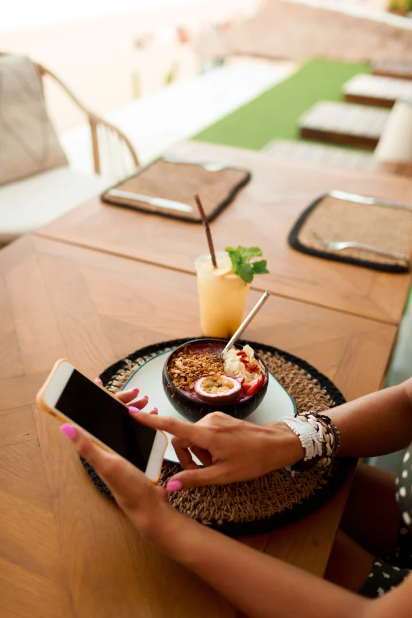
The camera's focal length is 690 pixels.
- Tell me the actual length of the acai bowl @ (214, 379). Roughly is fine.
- Around 132 mm
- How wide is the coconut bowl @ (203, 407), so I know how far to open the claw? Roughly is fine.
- Around 125 mm
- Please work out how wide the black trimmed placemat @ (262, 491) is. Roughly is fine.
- Around 309 mm
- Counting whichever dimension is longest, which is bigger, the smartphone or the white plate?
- The white plate
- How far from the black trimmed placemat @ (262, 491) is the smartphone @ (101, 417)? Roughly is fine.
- Around 212 mm
